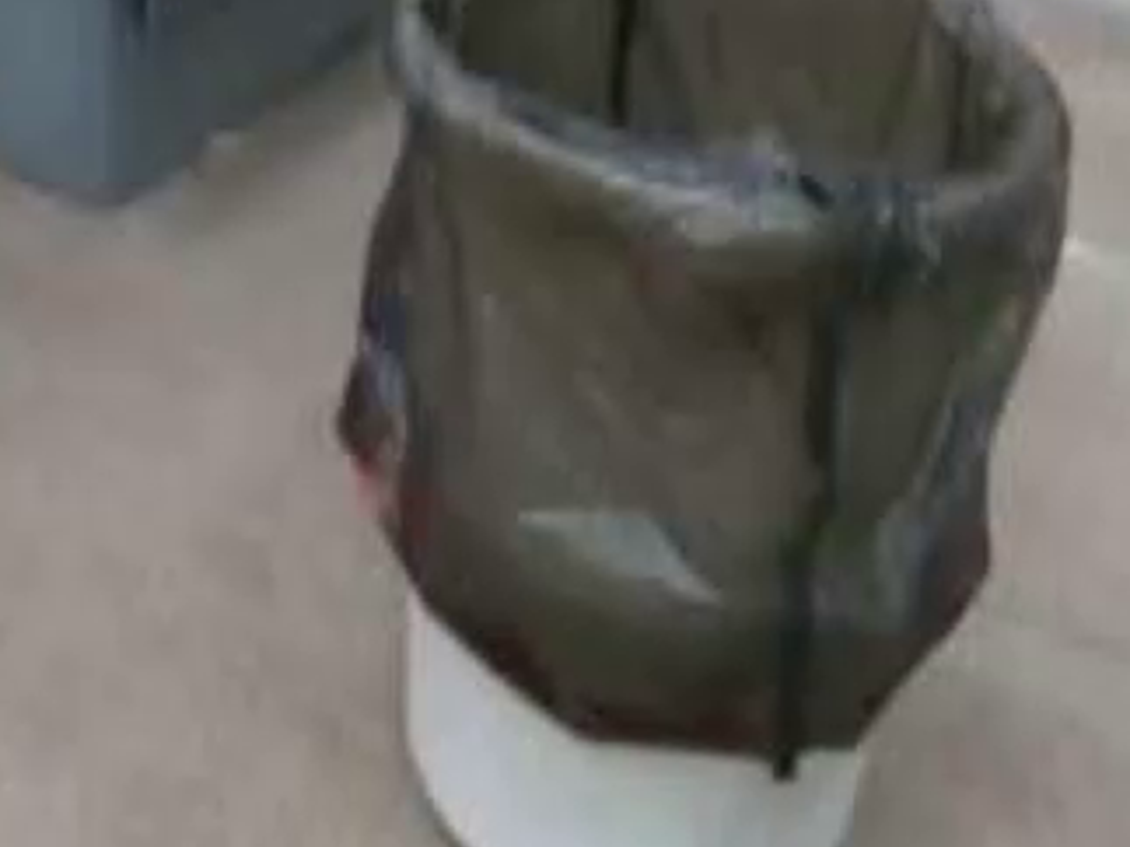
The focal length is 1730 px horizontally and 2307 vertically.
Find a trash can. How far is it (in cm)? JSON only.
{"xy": [718, 229], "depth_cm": 51.7}
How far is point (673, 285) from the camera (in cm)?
53.2
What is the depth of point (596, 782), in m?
0.629
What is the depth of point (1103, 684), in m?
0.802
